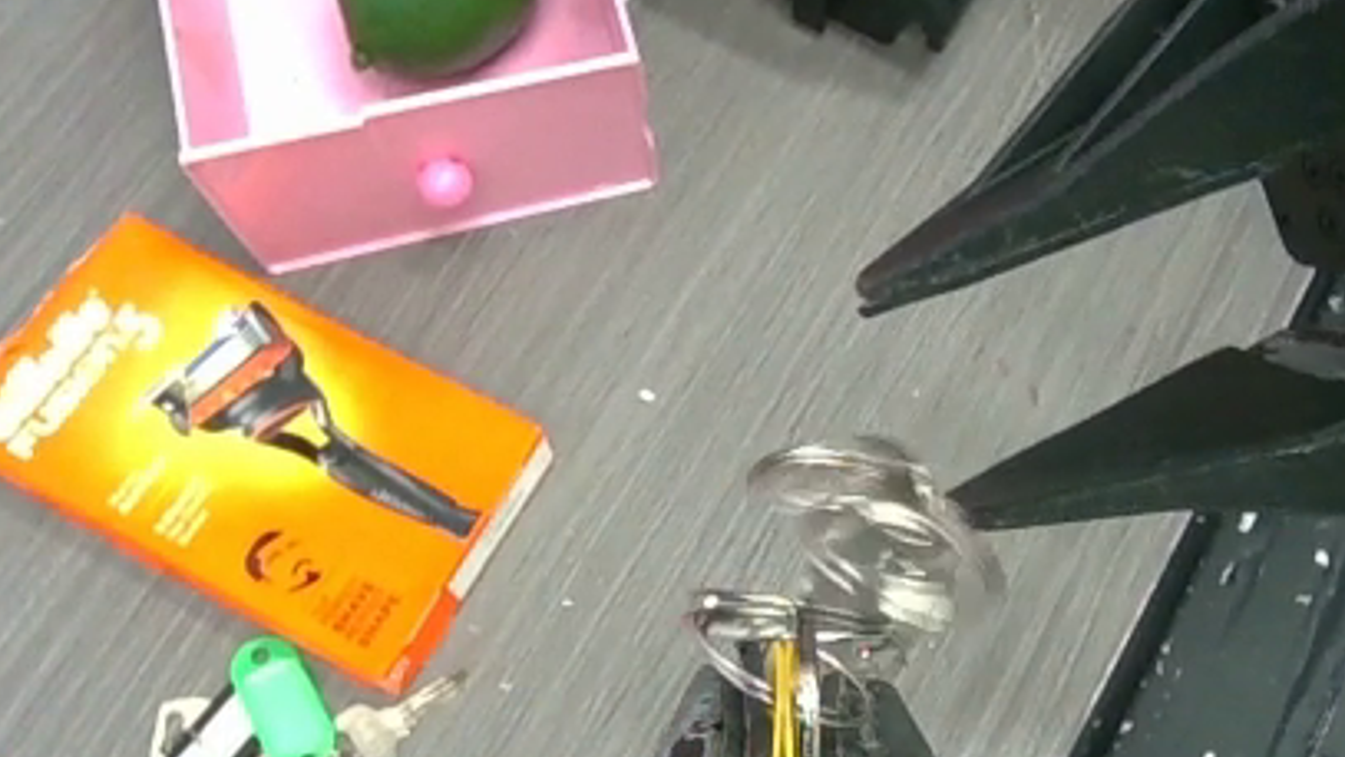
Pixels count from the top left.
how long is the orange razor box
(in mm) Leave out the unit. 182
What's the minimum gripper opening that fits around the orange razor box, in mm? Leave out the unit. 100
